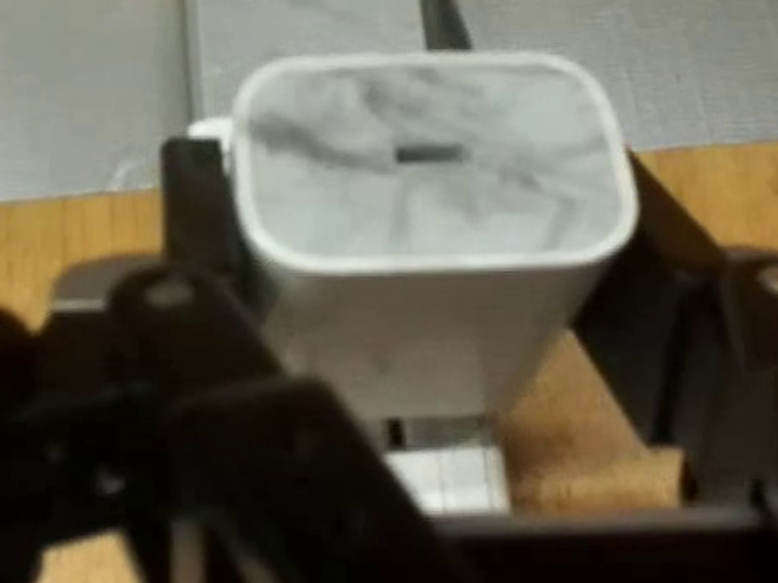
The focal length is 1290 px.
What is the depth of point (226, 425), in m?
0.096
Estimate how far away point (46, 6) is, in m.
0.250
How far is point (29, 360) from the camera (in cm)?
11.6
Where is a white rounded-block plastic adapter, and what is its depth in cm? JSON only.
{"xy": [432, 169], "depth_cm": 14.2}
